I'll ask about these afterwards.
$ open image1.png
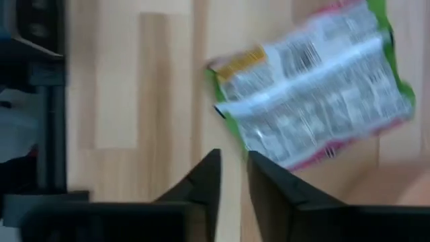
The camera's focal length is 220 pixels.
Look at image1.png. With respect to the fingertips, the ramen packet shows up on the right side of the frame.
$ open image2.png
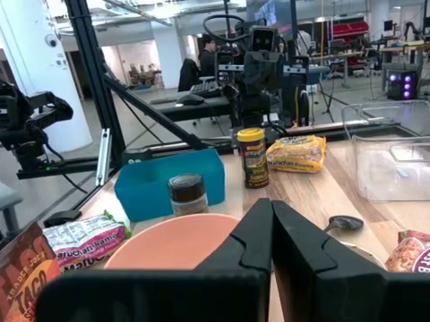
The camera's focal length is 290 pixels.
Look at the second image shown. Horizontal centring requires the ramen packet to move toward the left.
